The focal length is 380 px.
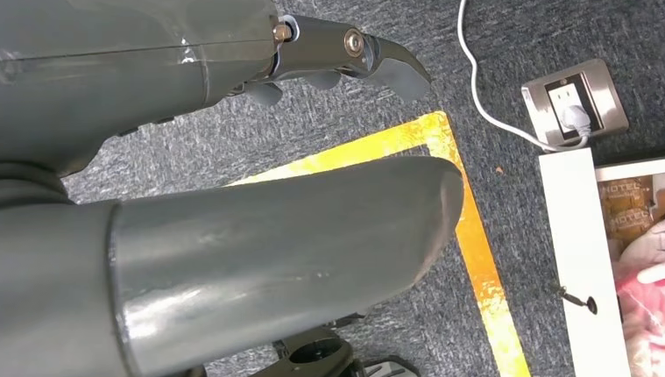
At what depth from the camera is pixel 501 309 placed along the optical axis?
2.247ft

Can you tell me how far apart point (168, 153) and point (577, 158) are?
78.2 cm

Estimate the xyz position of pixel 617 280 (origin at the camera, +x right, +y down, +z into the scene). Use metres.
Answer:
(0.418, 0.136, 0.562)

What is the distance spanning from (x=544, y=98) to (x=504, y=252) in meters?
0.274

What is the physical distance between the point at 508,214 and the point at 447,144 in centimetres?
16.5

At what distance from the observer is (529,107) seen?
655 mm

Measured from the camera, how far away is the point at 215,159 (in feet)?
2.698

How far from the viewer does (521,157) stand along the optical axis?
2.201ft

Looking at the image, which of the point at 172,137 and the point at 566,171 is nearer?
the point at 566,171

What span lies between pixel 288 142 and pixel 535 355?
1.988ft

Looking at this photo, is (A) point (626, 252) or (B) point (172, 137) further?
(B) point (172, 137)

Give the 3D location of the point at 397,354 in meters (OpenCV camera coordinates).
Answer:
(0.125, 0.322, 0.732)

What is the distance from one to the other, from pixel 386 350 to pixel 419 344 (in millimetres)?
64

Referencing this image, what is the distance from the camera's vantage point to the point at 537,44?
654mm

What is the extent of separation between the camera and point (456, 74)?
692mm

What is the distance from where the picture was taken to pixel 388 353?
73.6 cm

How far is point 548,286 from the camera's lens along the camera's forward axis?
666mm

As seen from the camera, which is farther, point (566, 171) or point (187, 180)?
point (187, 180)

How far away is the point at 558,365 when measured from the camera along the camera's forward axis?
0.665 metres

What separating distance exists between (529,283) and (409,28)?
512mm

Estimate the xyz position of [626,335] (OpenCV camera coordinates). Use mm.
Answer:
(419, 209, 545)
